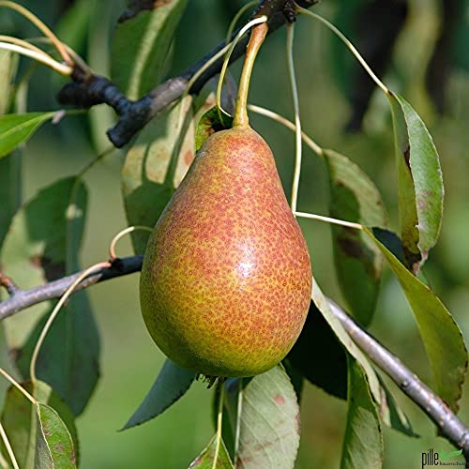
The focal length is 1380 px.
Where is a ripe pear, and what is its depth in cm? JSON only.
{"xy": [226, 263], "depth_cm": 47.8}
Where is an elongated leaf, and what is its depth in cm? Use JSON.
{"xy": [416, 183], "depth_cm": 52.1}
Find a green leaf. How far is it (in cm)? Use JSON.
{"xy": [350, 240], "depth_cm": 62.7}
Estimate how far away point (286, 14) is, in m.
0.540
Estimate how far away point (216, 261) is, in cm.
47.9
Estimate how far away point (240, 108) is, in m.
0.509
